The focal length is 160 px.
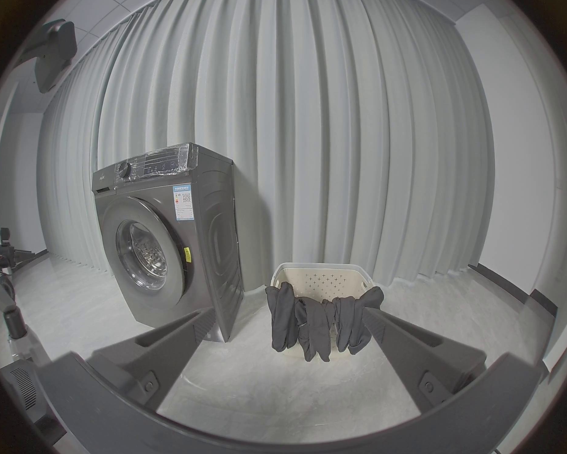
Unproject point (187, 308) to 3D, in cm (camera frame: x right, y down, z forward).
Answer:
(-40.1, 33.9, 55.5)

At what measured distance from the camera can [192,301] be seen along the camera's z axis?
1.780 feet

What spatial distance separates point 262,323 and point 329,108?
1.232 metres

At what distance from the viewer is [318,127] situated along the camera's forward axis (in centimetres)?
73.0

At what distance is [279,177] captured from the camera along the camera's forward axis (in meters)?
0.822

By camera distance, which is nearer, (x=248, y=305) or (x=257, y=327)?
(x=257, y=327)

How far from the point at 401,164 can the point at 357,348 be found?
3.257 feet

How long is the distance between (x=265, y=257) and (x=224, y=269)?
0.373 metres

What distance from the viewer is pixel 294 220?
96.1 cm

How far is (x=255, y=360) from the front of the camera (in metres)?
0.551

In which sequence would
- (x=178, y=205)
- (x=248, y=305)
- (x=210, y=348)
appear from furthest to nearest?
1. (x=248, y=305)
2. (x=210, y=348)
3. (x=178, y=205)

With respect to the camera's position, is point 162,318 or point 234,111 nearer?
point 162,318

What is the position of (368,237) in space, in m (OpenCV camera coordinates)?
(0.527, 0.062, 0.908)

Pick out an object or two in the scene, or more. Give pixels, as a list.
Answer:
- dark skirting (510, 289)
- white wall (516, 178)

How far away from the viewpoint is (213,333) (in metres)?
0.595

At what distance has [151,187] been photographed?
1.402 feet

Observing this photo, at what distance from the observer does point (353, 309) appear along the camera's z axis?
0.431 m

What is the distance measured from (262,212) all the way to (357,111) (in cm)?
81.0
